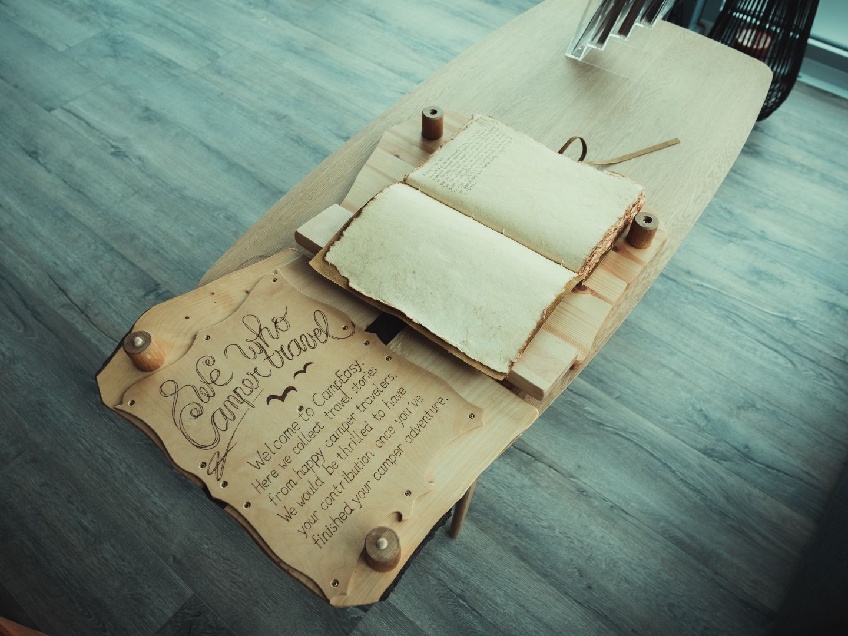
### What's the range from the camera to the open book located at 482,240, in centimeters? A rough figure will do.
100cm from the camera.

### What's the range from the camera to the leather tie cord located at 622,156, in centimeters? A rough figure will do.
123cm from the camera.

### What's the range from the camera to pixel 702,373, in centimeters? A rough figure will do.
160cm from the camera.

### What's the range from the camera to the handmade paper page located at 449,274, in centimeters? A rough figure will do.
97cm from the camera.

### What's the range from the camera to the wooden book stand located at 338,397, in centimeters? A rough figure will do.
96cm from the camera.

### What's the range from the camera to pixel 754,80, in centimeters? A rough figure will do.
136cm from the camera.

